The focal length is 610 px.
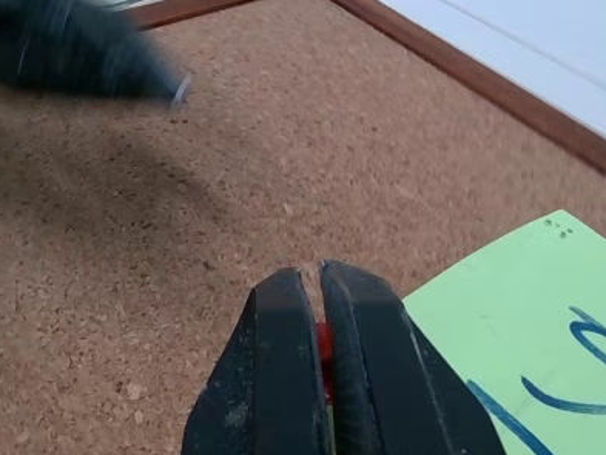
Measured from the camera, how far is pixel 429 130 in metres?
0.237

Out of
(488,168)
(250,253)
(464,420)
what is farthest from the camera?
(488,168)

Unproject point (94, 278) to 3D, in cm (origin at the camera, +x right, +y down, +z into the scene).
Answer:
(-5.9, 1.5, 16.9)

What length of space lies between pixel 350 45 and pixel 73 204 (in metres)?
0.150

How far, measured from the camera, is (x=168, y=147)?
21.3 centimetres

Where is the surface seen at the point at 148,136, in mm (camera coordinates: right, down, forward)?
(-56, -33, 216)

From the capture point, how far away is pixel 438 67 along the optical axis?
269mm

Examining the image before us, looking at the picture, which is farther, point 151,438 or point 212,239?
point 212,239

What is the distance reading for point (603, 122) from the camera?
27.3cm

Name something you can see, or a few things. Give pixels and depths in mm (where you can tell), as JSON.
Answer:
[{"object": "red pushpin", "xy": [324, 343]}, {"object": "note", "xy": [571, 390], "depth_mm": 161}]

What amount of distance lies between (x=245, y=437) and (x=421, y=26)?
260 mm

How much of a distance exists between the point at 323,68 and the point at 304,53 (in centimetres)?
1.4

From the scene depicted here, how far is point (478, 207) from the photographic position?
20.8cm

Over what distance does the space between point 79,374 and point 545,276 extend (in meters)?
0.137

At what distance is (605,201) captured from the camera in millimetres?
218

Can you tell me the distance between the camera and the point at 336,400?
0.075 meters

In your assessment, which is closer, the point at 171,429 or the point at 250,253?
the point at 171,429

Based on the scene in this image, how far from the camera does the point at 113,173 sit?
200 mm
